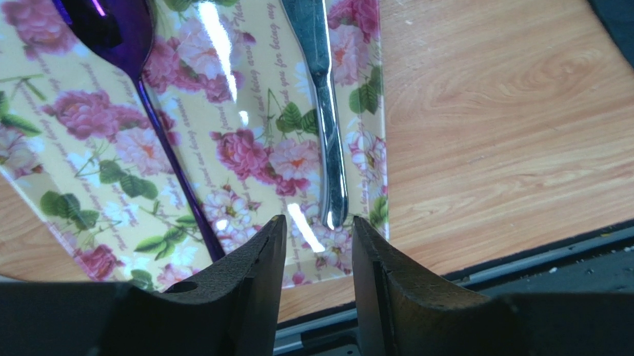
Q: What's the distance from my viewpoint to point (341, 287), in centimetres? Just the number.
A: 29.7
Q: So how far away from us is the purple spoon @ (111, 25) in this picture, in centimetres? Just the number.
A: 14.8
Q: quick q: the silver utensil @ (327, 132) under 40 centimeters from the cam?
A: Yes
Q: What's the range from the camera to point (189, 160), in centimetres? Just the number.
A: 20.6
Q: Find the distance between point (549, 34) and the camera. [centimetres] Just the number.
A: 19.1
